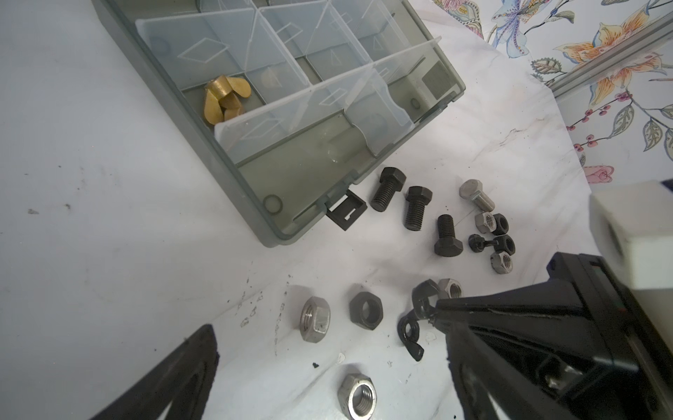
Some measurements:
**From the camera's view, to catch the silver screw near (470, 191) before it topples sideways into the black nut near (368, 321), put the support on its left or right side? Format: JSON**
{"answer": "left"}

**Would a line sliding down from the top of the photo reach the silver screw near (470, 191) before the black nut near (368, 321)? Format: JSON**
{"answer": "yes"}

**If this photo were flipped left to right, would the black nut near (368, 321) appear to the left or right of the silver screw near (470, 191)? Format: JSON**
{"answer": "right"}

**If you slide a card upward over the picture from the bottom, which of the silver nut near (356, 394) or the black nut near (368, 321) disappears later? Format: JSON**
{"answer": "the black nut"}

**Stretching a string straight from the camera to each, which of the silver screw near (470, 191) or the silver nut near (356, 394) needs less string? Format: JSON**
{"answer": "the silver nut"}

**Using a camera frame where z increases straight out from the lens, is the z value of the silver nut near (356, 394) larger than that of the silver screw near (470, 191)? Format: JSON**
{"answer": "no"}

